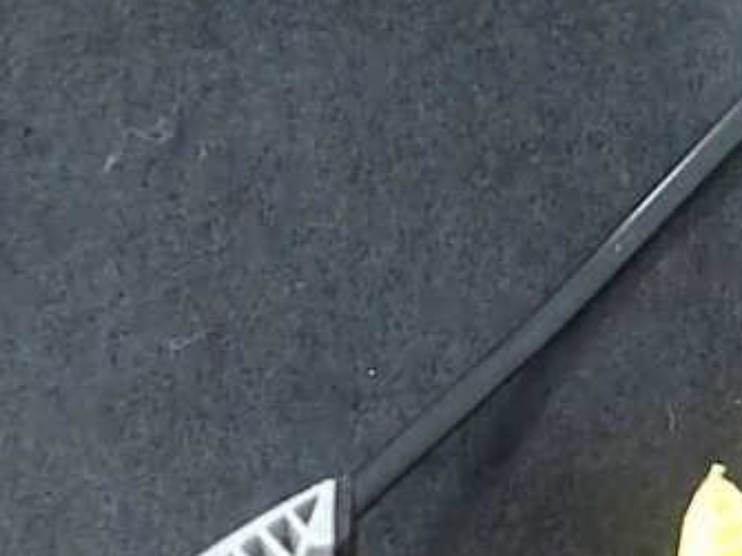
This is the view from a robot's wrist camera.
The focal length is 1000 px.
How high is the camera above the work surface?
15.4 cm

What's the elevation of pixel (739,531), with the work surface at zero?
3.1 cm

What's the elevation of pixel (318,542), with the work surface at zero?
4.3 cm

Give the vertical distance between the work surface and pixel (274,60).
0.0 cm

